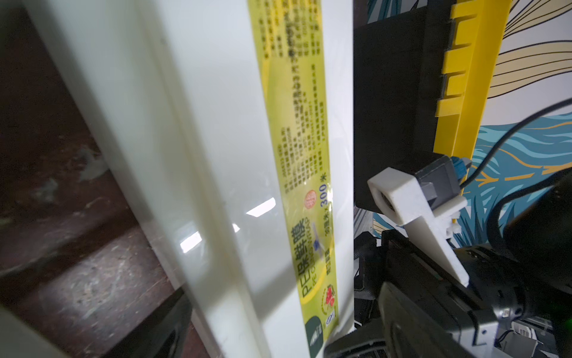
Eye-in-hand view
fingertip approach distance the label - 0.01 m.
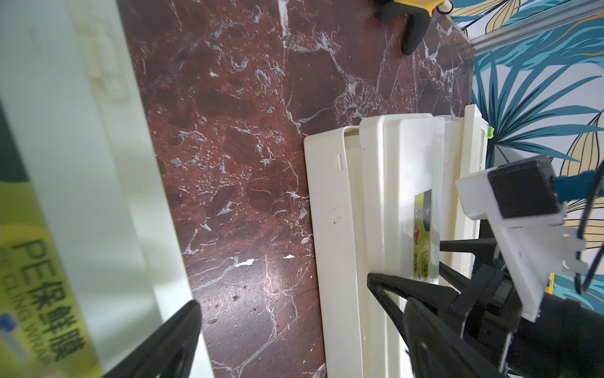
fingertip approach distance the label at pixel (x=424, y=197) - 0.11 m.
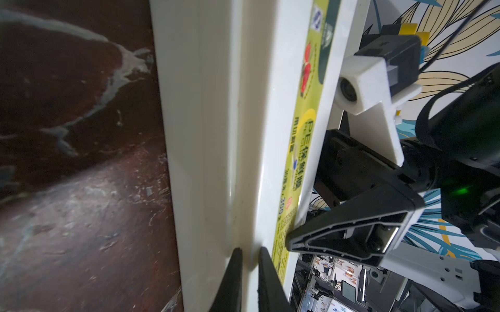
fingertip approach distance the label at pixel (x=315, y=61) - 0.02 m.
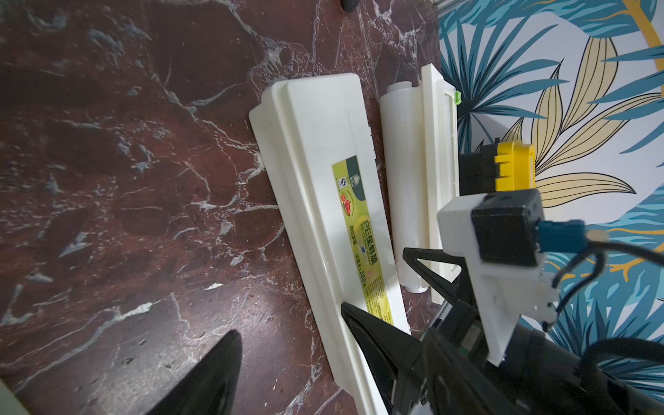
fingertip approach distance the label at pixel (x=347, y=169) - 0.13 m.
